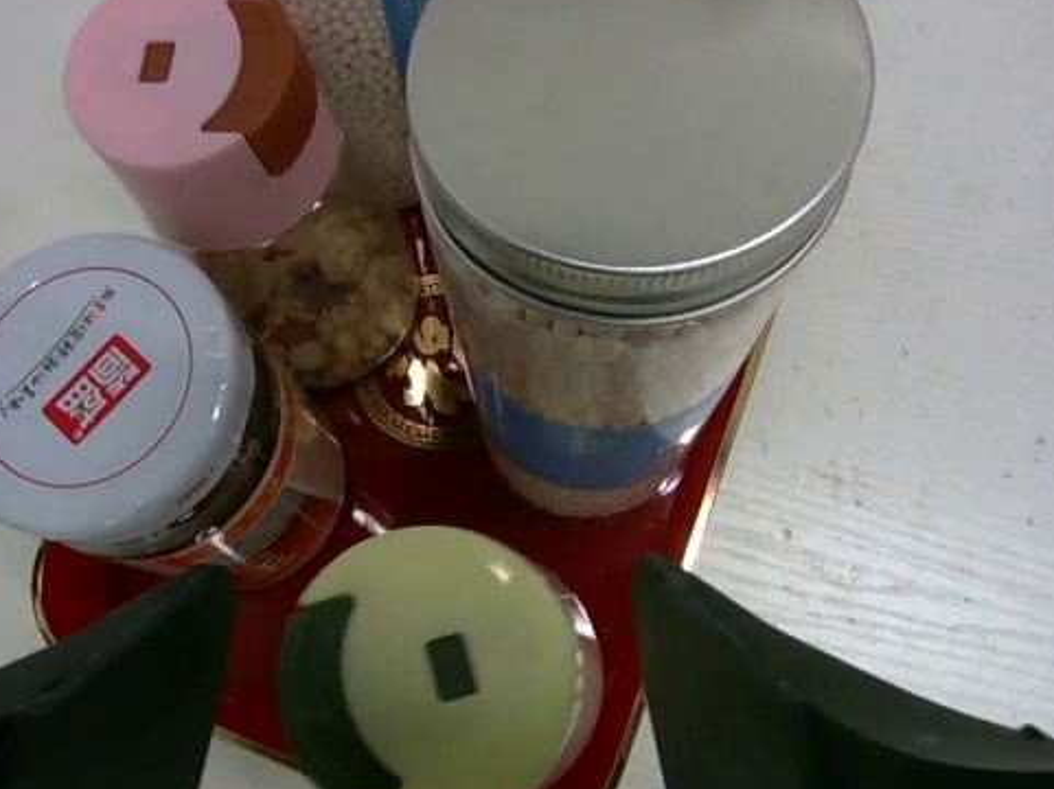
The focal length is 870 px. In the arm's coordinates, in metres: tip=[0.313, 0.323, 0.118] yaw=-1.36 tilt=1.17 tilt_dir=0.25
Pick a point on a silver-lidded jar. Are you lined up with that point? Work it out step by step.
Silver-lidded jar: pixel (638, 104)
Spot straight below the gripper: (430, 579)
Gap right in the picture ≈ 0.035 m
Gap up in the picture ≈ 0.048 m
Picture right, in the arm's axes = (cos(yaw), sin(yaw)) = (cos(-1.36), sin(-1.36)) = (0.209, -0.978)
Picture up, in the arm's axes = (-sin(yaw), cos(yaw)) = (0.978, 0.209)
Move = gap right * picture right + gap up * picture up = 0.035 * (0.209, -0.978) + 0.048 * (0.978, 0.209) = (0.054, -0.024) m
New position = tip + move = (0.313, 0.323) + (0.054, -0.024) = (0.367, 0.299) m
Distance to move = sqrt(0.054^2 + (-0.024)^2) = 0.059 m
Lined up (within 0.02 m)? 0.059 >= 0.02, so no
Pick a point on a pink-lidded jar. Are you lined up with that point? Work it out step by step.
Pink-lidded jar: pixel (196, 97)
Spot straight below the gripper: (430, 579)
Gap right in the picture ≈ -0.041 m
Gap up in the picture ≈ 0.089 m
Picture right, in the arm's axes = (cos(yaw), sin(yaw)) = (cos(-1.36), sin(-1.36)) = (0.209, -0.978)
Picture up, in the arm's axes = (-sin(yaw), cos(yaw)) = (0.978, 0.209)
Move = gap right * picture right + gap up * picture up = -0.041 * (0.209, -0.978) + 0.089 * (0.978, 0.209) = (0.078, 0.059) m
New position = tip + move = (0.313, 0.323) + (0.078, 0.059) = (0.391, 0.382) m
Distance to move = sqrt(0.078^2 + 0.059^2) = 0.098 m
Lined up (within 0.02 m)? 0.098 >= 0.02, so no
